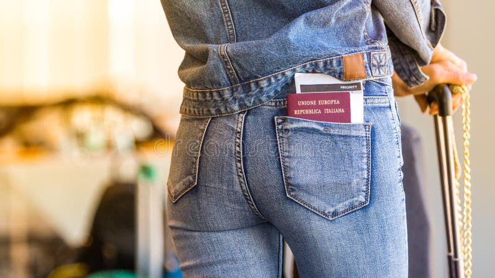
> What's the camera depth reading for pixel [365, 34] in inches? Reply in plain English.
Looks like 46.5in.
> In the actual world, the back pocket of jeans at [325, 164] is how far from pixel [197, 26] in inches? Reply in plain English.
Looks like 11.2in.
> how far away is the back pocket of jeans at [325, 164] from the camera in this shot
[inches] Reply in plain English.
It's roughly 44.0in from the lens.
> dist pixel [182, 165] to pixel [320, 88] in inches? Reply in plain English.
roughly 9.1in
